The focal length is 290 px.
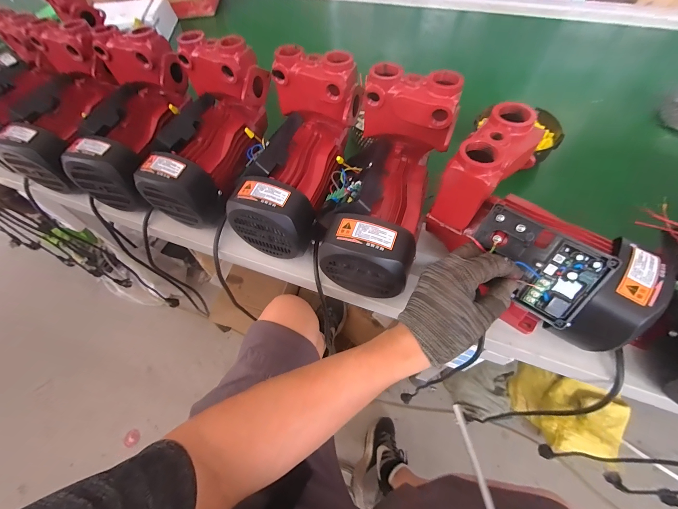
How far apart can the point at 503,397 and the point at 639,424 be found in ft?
1.419

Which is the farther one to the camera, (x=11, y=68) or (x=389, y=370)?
(x=11, y=68)

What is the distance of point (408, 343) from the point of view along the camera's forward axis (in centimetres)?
28.9

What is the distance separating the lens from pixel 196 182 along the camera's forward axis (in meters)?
0.412

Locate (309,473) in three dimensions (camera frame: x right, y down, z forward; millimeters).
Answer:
(-43, 319, 418)

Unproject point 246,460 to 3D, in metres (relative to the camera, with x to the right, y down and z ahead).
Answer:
(-0.089, 0.198, 0.275)

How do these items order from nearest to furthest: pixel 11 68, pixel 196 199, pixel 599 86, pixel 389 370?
pixel 389 370
pixel 196 199
pixel 11 68
pixel 599 86

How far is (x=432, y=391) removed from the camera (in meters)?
1.007

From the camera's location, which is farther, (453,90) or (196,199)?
(196,199)

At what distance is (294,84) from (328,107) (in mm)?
57

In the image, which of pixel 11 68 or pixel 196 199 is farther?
pixel 11 68

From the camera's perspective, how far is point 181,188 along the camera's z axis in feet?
1.328

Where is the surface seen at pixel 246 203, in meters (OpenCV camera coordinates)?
(-0.121, -0.066, 0.374)

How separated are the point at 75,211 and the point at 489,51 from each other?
280.9 cm

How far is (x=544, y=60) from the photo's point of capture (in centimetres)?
212.4

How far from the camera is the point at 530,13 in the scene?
1.889 meters

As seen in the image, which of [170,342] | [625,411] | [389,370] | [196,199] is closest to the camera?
[389,370]

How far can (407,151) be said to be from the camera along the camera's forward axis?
1.402 ft

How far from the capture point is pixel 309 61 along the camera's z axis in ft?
1.272

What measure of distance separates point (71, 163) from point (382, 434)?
0.983 metres

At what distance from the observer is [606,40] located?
1.866m

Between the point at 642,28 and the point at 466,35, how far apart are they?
1.022m

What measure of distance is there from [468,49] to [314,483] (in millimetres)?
2889
